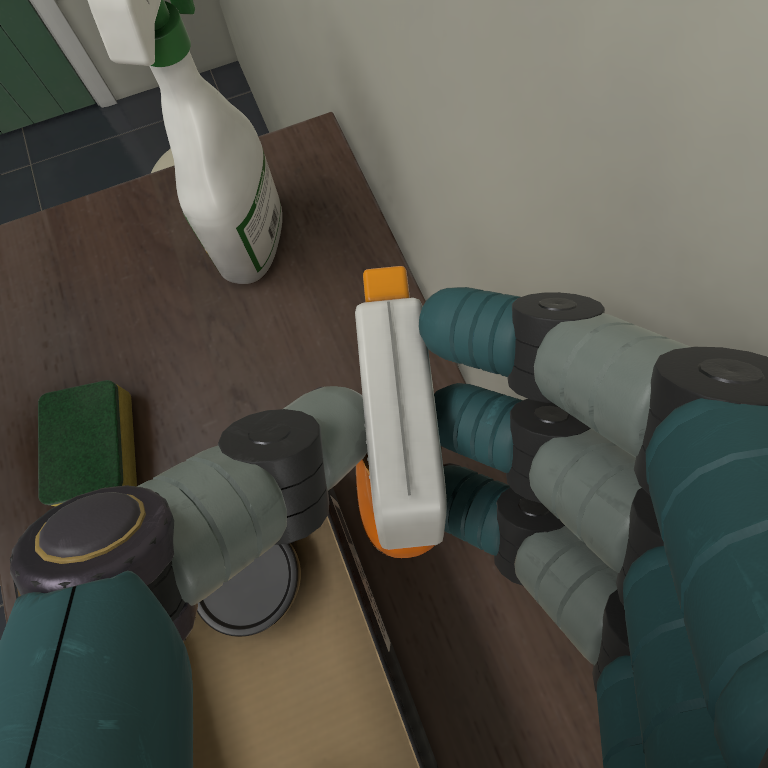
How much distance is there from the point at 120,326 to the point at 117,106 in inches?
60.31

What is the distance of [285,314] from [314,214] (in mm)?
113

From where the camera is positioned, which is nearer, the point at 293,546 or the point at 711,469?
the point at 711,469

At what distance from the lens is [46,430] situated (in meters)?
0.440

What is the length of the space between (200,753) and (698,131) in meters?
0.467

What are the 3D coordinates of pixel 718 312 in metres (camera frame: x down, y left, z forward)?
(-0.022, -0.101, 0.161)

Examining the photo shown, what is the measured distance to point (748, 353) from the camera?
0.117 m

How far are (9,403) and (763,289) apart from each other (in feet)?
1.826

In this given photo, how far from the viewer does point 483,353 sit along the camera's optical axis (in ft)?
0.539

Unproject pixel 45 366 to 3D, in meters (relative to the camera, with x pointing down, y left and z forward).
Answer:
(-0.016, 0.312, 0.494)

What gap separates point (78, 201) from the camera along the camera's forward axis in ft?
1.813

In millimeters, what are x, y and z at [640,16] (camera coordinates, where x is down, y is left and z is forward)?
(-101, -70, 147)

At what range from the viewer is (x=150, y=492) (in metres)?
0.138

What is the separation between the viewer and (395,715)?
39.1cm

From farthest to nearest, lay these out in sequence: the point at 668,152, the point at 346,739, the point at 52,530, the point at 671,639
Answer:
the point at 346,739
the point at 668,152
the point at 52,530
the point at 671,639

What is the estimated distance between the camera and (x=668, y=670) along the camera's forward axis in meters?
0.096

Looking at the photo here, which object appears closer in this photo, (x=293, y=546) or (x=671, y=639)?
(x=671, y=639)

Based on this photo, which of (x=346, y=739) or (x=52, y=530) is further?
(x=346, y=739)

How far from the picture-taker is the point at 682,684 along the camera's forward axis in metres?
0.092

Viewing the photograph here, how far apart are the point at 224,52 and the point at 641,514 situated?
1.960 m

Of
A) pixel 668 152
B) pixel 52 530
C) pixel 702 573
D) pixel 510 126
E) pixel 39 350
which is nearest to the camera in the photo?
pixel 702 573

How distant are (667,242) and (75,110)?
1999mm

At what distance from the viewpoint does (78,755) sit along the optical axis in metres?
0.080
